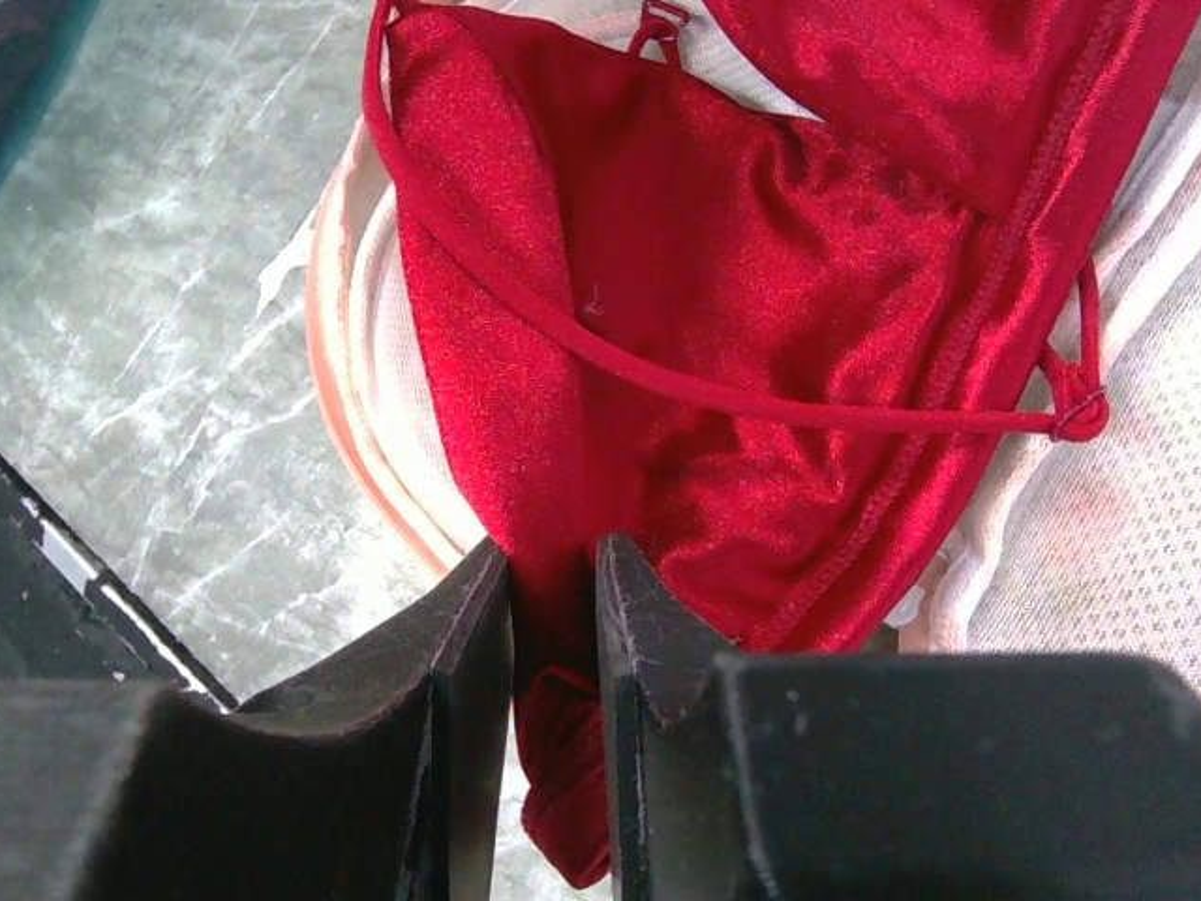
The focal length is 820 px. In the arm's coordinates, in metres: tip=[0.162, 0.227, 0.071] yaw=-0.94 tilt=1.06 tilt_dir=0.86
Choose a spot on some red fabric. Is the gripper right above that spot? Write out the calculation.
Red fabric: pixel (736, 295)
Where the gripper would land: (557, 549)
Gap right in the picture ≈ 0.027 m
Gap up in the picture ≈ 0.056 m
Picture right, in the arm's axes = (cos(yaw), sin(yaw)) = (cos(-0.94), sin(-0.94)) = (0.590, -0.808)
Picture up, in the arm's axes = (-sin(yaw), cos(yaw)) = (0.808, 0.590)
Move = gap right × picture right + gap up × picture up = 0.027 × (0.590, -0.808) + 0.056 × (0.808, 0.590) = (0.061, 0.011) m
New position = tip + move = (0.162, 0.227) + (0.061, 0.011) = (0.223, 0.238) m
Length of the move = √(0.061² + 0.011²) = 0.062 m
Lined up (within 0.02 m)? 0.062 ≥ 0.02, so no
